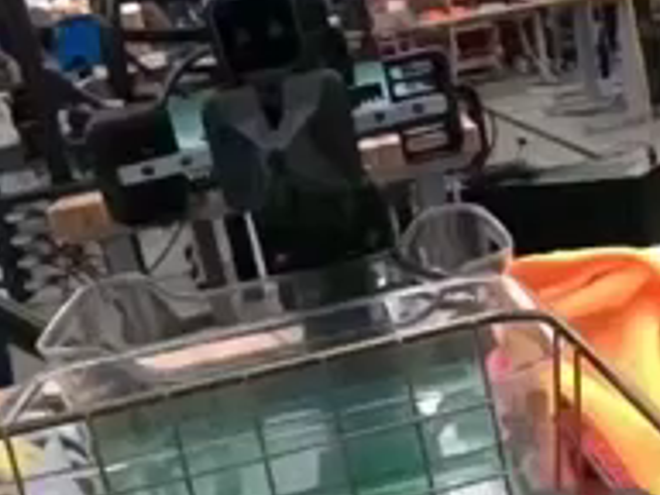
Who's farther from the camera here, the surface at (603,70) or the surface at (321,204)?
the surface at (603,70)

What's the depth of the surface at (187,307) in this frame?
23.4 inches

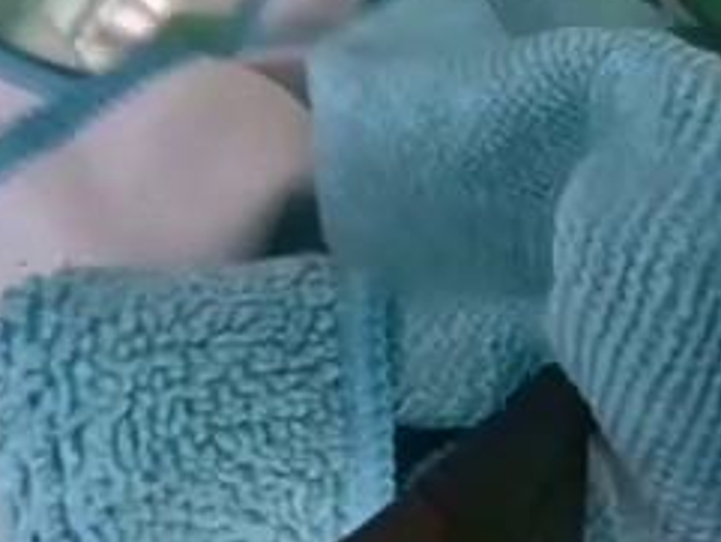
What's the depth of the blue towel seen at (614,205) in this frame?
3.7 inches

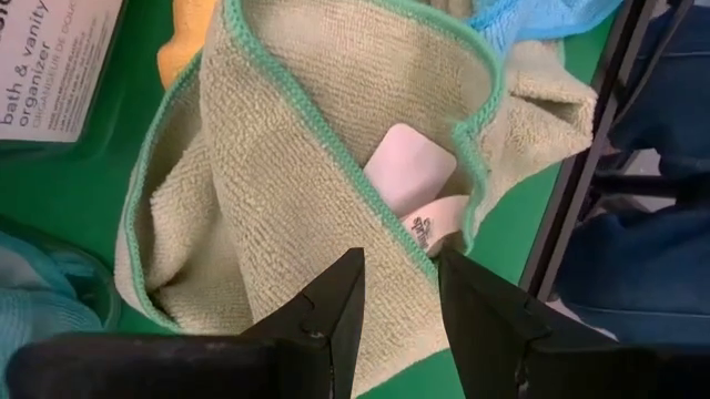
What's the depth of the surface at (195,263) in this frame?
5.7 inches

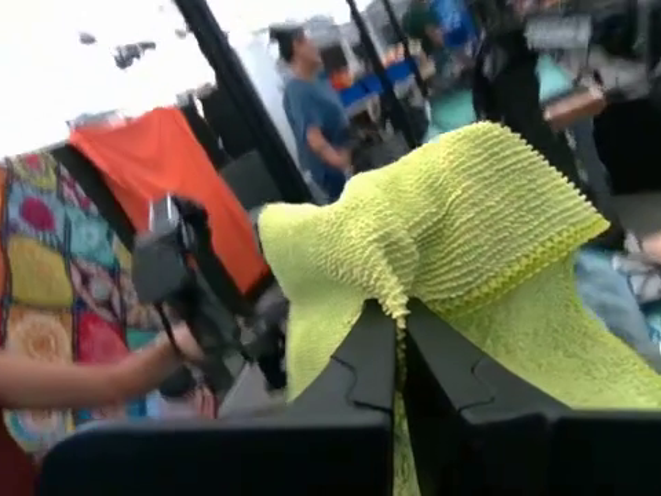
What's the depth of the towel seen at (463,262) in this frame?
4.5 inches

